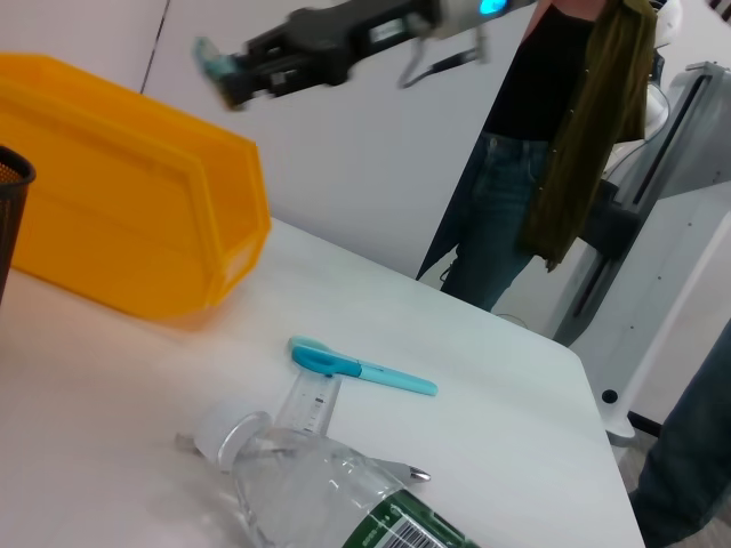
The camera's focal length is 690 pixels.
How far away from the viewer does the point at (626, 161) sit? Approximately 1.979 metres.
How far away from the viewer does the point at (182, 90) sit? Approximately 0.859 metres.
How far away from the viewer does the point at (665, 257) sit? Approximately 1.940 metres.
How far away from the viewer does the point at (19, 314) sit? Approximately 0.421 metres.
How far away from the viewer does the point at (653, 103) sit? Approximately 1.780 metres.
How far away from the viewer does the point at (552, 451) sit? Approximately 0.529 metres.
